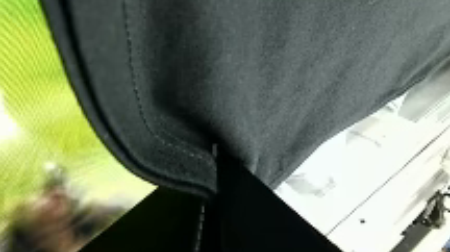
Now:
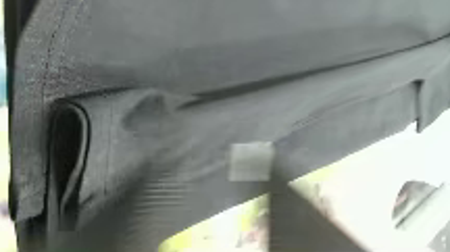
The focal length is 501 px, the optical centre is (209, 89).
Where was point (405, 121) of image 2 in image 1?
out of view
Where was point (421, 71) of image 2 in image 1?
out of view
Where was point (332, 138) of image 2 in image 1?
out of view
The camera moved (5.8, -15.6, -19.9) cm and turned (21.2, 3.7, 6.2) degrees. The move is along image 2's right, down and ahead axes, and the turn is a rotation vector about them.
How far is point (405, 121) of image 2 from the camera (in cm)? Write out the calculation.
In image 1: out of view, so can't triangulate
Estimated depth ≈ 54.3 cm
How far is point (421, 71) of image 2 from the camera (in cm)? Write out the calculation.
In image 1: out of view, so can't triangulate
Estimated depth ≈ 51.1 cm
